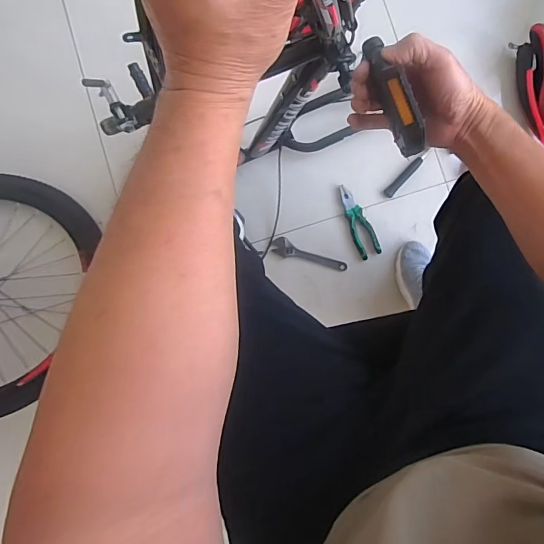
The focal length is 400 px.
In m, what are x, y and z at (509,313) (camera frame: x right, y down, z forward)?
(0.261, 0.044, 0.413)

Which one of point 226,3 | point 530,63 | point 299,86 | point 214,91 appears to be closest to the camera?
point 226,3

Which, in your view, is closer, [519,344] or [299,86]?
[519,344]

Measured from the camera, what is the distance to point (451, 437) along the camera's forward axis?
405 mm

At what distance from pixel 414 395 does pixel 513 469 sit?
121 millimetres

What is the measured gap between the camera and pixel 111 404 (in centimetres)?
21.3

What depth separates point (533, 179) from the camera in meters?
0.32

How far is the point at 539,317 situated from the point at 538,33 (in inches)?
31.60

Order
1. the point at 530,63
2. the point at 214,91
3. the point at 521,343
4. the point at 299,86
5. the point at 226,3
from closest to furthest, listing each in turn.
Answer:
the point at 226,3 < the point at 214,91 < the point at 521,343 < the point at 299,86 < the point at 530,63

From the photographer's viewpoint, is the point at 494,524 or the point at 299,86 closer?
the point at 494,524

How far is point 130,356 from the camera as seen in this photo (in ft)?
0.71

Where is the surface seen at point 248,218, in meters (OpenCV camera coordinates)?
(-0.047, -0.138, 0.996)

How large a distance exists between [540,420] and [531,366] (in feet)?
0.16

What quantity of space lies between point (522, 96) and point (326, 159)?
0.53 m

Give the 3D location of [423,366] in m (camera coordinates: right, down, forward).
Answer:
(0.172, 0.102, 0.446)

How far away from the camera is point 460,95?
33.7 centimetres

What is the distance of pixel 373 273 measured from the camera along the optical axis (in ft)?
3.21

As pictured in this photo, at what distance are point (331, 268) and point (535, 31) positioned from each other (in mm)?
755

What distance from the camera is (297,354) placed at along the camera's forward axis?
1.730 ft

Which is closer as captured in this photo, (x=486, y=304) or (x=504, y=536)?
(x=504, y=536)

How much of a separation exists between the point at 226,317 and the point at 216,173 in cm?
8.2

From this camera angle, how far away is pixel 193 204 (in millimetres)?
223

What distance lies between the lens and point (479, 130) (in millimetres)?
348
